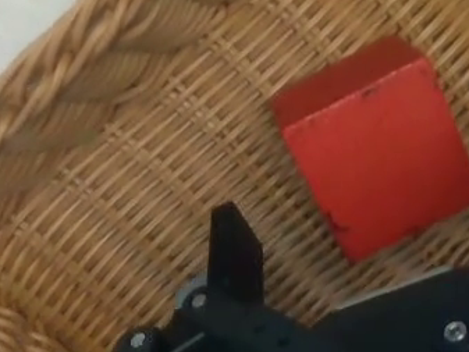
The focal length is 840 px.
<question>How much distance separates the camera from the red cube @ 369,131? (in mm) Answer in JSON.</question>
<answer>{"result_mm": 258}</answer>
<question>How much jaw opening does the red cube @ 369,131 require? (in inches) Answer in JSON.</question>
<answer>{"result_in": 1.9}</answer>
